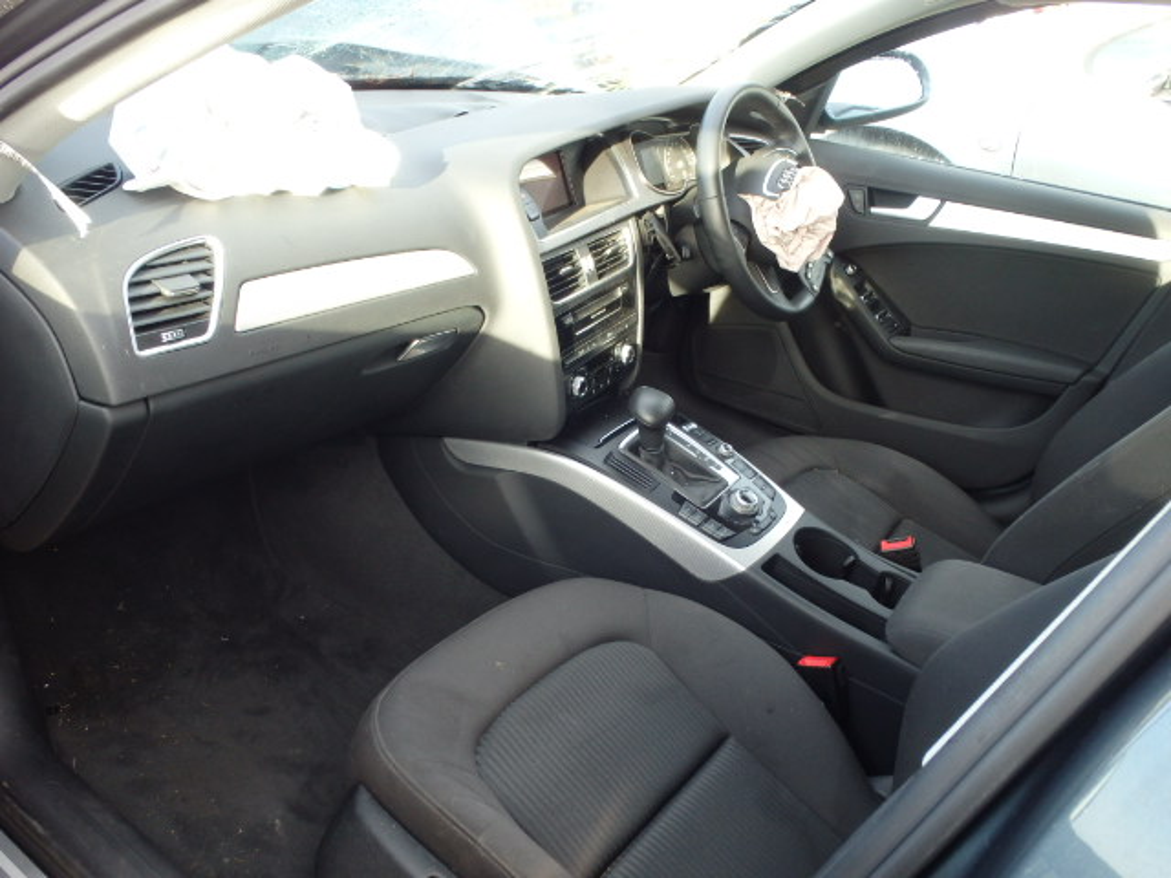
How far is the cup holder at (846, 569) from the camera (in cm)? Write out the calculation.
Edges: (793, 536), (901, 596)
True size ≈ 15.2 cm
Size in the image = sqrt((901 - 793)^2 + (596 - 536)^2) = 124 px
Focal length ≈ 950 px
Depth = focal length * true size / size in the image = 950 * 15.2 / 124 = 116.5 cm
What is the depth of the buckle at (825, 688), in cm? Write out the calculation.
Edges: (799, 657), (846, 718)
True size ≈ 8.4 cm
Size in the image = sqrt((846 - 799)^2 + (718 - 657)^2) = 77 px
Depth = focal length * true size / size in the image = 950 * 8.4 / 77 = 103.6 cm
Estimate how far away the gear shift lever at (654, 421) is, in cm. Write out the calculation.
Edges: (656, 388), (642, 458)
True size ≈ 9.5 cm
Size in the image = sqrt((656 - 642)^2 + (458 - 388)^2) = 71 px
Depth = focal length * true size / size in the image = 950 * 9.5 / 71 = 127.1 cm
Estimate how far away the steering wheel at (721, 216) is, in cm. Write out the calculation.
Edges: (751, 84), (765, 316)
True size ≈ 35.5 cm
Size in the image = sqrt((765 - 751)^2 + (316 - 84)^2) = 232 px
Depth = focal length * true size / size in the image = 950 * 35.5 / 232 = 145.4 cm
